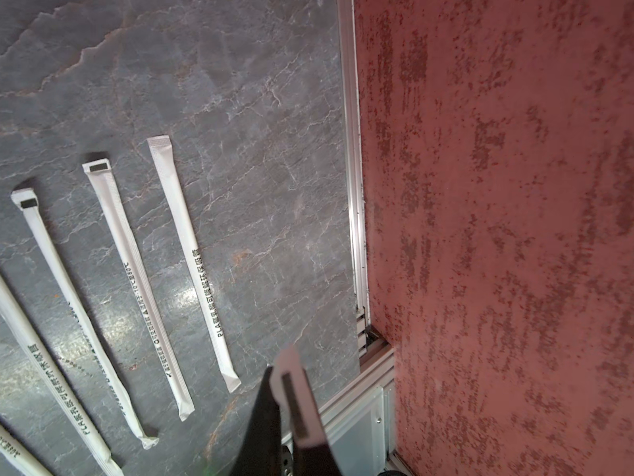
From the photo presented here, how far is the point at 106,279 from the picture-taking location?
18.5cm

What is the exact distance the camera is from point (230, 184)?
0.226 meters

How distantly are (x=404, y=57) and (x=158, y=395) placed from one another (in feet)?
1.296

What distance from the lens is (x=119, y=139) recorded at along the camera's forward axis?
16.8cm

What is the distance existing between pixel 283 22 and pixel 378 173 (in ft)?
0.669

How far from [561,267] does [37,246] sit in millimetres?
397

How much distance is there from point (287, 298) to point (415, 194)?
0.191 metres

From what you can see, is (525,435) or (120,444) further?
(525,435)

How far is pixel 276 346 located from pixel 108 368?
0.164m

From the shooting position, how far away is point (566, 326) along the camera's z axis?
261mm

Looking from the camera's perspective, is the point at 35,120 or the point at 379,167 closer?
the point at 35,120

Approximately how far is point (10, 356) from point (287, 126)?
10.35 inches

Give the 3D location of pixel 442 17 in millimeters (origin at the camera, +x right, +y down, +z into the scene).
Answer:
(110, -184, 249)

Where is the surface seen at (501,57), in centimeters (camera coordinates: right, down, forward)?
(14.5, -13.4, 22.8)

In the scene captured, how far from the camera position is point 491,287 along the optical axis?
302 millimetres

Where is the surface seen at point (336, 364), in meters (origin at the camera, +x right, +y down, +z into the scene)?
(0.026, 0.168, 0.392)

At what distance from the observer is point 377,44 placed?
1.001 ft

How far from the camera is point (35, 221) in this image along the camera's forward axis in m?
0.148

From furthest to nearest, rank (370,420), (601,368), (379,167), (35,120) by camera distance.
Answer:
(370,420) → (379,167) → (601,368) → (35,120)

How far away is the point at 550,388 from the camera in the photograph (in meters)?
0.292

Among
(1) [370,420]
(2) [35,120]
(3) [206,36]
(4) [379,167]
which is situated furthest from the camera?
(1) [370,420]

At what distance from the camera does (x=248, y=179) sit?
0.771 feet
